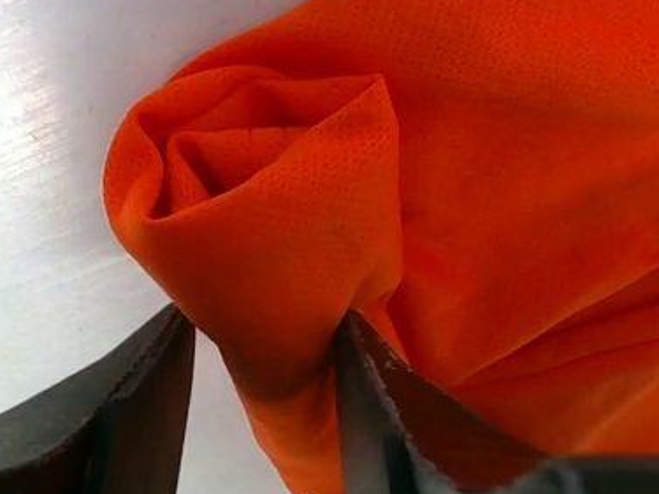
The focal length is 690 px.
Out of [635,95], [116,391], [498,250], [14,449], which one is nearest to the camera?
[14,449]

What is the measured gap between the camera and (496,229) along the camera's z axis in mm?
172

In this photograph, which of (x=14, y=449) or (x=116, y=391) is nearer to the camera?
(x=14, y=449)

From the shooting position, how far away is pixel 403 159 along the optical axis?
155 mm

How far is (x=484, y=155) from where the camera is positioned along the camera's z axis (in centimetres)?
15.8

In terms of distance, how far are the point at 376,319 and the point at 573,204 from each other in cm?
5.6

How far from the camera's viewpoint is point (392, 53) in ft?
0.444

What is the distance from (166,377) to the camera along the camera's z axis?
113 millimetres

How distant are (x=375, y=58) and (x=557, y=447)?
14.2cm

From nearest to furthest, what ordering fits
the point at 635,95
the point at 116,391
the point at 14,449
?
1. the point at 14,449
2. the point at 116,391
3. the point at 635,95

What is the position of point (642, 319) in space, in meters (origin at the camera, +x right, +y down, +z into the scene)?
(0.089, 0.020, 0.200)

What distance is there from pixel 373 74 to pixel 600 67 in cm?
4.8

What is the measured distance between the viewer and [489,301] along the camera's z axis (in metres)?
0.182

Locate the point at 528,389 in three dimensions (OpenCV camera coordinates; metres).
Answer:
(0.057, 0.041, 0.203)

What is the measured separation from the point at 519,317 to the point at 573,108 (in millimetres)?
59

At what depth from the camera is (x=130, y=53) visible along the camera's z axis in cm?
13.2

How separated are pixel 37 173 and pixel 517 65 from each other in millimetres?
102

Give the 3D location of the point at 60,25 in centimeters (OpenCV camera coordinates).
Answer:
(-5.1, -4.2, 12.6)

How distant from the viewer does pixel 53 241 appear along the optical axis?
0.153 metres

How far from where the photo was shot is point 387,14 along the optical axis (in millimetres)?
132

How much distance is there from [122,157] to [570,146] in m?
0.100

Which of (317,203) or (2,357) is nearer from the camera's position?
(317,203)

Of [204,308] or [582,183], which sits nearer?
[204,308]
